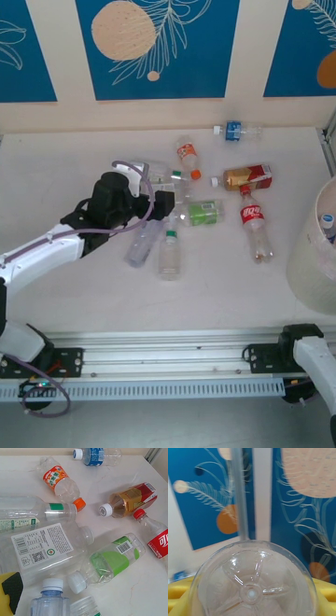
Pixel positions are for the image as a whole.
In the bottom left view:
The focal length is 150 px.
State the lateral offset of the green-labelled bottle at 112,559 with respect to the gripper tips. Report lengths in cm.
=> 3 cm right.
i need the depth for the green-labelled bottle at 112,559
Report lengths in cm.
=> 27 cm.
